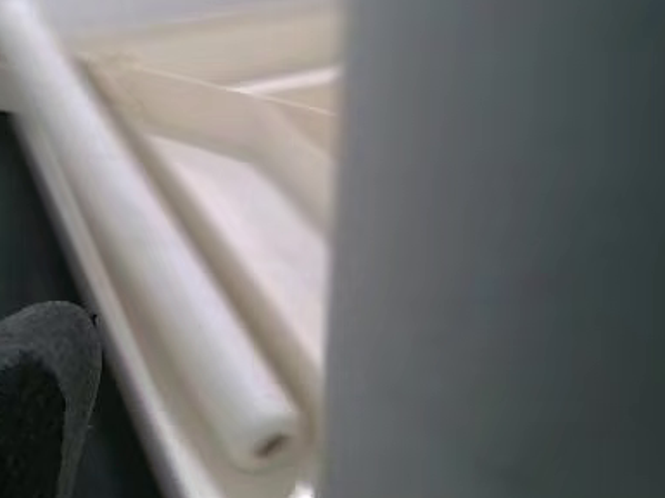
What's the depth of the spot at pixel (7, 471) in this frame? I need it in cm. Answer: 7 cm
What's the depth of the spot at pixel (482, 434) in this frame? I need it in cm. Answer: 7 cm
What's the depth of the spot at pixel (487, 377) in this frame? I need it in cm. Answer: 7 cm
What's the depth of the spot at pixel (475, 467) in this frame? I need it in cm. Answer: 7 cm
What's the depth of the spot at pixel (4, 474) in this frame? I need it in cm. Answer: 7 cm
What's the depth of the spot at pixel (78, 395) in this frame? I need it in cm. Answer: 8 cm
